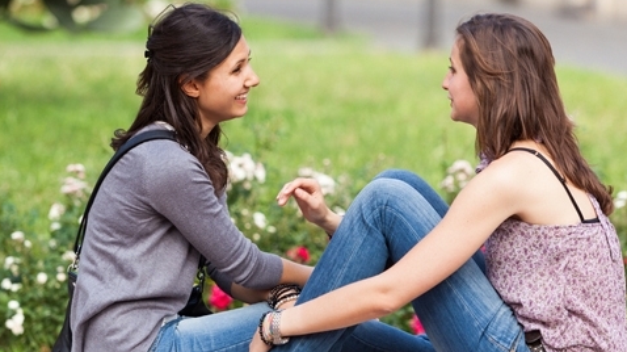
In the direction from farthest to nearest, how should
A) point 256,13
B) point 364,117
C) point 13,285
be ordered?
point 256,13
point 364,117
point 13,285

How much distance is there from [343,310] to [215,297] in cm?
250

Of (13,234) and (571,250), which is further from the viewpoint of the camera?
(13,234)

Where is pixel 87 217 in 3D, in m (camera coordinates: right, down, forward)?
(-0.57, 0.10, 6.56)

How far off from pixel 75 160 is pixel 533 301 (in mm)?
7652

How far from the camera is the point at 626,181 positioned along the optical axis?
39.2ft

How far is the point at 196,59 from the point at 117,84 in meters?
12.5

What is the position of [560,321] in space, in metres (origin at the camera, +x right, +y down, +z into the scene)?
(0.57, 0.33, 6.02)

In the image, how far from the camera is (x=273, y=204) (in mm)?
9636

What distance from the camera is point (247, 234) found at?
9263mm

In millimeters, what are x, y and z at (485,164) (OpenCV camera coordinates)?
(422, -27, 6377)

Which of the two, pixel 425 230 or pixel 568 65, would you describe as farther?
pixel 568 65

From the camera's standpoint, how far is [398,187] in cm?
615

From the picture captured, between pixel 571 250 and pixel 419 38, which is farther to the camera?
pixel 419 38

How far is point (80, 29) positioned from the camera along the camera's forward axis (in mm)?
16246

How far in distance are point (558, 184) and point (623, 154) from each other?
812 centimetres

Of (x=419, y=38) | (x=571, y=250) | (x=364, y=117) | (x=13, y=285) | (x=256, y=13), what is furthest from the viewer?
(x=256, y=13)

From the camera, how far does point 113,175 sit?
20.8 feet

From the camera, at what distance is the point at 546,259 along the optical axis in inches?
237

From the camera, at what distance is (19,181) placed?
12639 millimetres

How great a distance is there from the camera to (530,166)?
596 centimetres

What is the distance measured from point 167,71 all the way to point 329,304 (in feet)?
2.62

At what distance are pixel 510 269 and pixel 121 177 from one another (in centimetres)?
98
